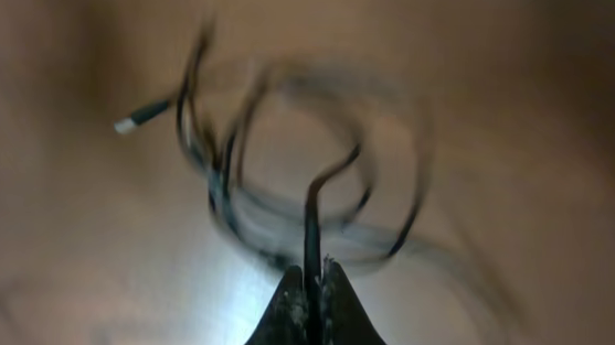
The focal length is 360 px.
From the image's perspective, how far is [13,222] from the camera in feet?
0.946

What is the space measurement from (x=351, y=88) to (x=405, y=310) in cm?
15.2

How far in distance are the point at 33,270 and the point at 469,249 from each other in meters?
0.336

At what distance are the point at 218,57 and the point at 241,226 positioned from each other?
0.119m

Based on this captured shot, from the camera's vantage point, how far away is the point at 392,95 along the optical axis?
0.752 feet

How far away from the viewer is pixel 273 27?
9.36 inches

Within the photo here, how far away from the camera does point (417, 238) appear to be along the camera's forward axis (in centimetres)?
23.4

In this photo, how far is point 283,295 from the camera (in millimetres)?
76

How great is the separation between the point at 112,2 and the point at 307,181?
0.628ft

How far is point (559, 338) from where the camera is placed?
0.225 m

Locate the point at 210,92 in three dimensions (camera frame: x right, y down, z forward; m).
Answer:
(-0.068, -0.056, 0.249)

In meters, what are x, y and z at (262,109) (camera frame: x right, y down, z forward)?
(-0.031, -0.043, 0.244)

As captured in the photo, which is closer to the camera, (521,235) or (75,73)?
(521,235)

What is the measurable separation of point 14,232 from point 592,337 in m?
0.426

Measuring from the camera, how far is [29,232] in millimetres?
287

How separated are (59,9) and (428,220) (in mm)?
307

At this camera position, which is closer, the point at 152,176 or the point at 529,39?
the point at 529,39

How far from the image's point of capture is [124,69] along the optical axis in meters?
0.259

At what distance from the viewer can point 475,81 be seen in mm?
220

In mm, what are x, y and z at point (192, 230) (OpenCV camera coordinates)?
(-84, 43, 261)

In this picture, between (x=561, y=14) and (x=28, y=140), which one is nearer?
(x=561, y=14)
